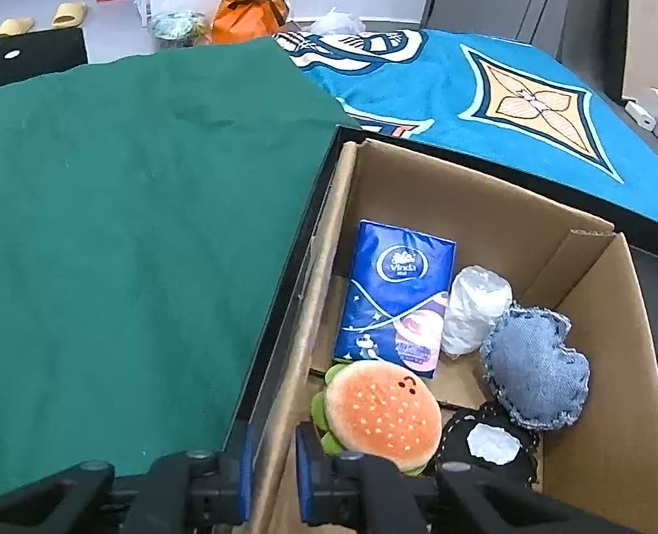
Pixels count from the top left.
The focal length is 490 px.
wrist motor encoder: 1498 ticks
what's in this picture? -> an open cardboard box with a few small items inside, sitting next to a green cloth and a blue patterned cloth, with black gripper parts at the bottom edge.
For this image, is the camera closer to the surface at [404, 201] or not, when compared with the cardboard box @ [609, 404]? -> Nope.
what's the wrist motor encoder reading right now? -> the wrist motor encoder reads 1498 ticks.
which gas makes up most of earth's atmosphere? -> nitrogen
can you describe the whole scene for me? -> black gripper parts reach in from the bottom toward an open cardboard box holding a handful of small soft items and a blue packet. a plain green cloth covers the left side and a bright blue patterned cloth lies behind the box. some slippers and bags are on the floor in the background.
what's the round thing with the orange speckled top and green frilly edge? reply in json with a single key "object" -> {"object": "burger plush"}
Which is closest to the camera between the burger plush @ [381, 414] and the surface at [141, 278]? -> The burger plush @ [381, 414].
